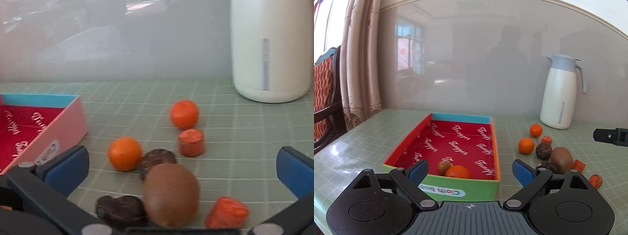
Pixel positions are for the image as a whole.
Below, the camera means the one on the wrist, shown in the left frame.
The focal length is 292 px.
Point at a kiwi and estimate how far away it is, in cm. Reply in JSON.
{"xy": [171, 193], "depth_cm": 22.5}
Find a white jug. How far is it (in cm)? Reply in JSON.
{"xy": [272, 26], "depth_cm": 38.5}
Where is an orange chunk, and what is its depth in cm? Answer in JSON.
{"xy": [226, 213], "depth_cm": 21.9}
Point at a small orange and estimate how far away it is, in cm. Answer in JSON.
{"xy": [125, 153], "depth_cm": 30.5}
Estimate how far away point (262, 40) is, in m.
0.395
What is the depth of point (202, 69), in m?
0.569
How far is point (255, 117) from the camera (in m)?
0.399
